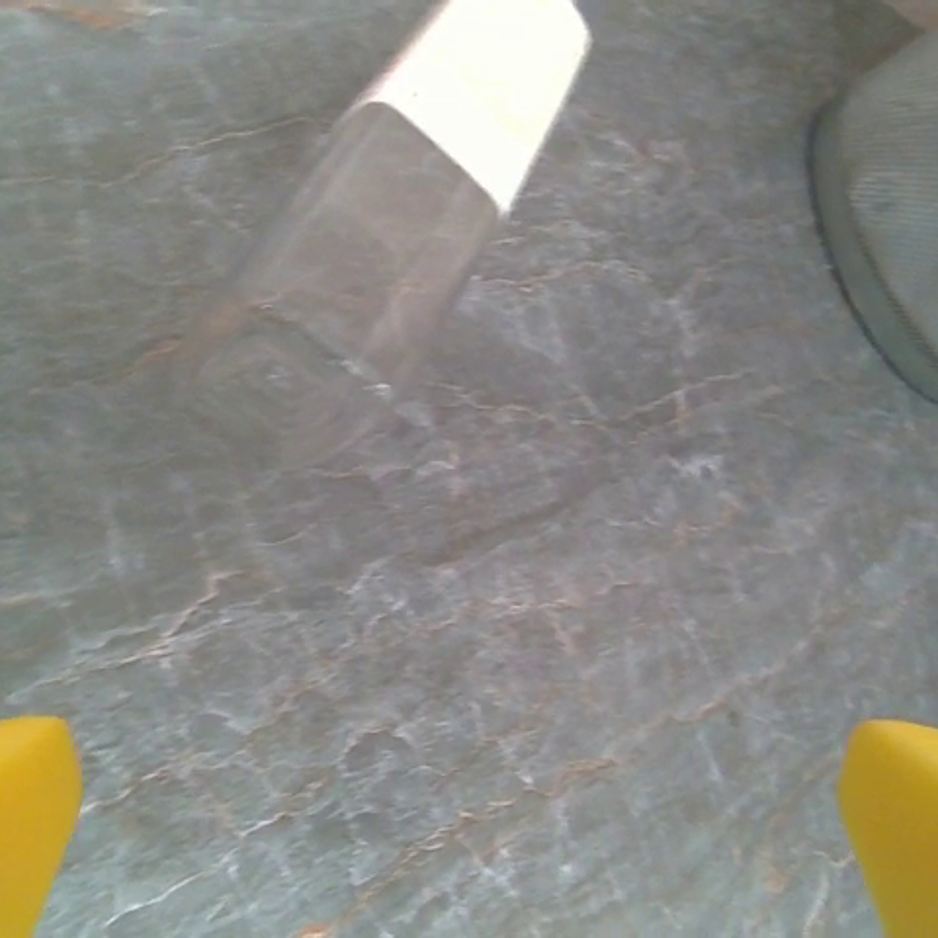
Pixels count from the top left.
Along the tool axis, the white label at 485,73 sits beyond the tool tip by 163 mm.
To be aimed dead at the white label at 485,73, I should move in my camera view up.
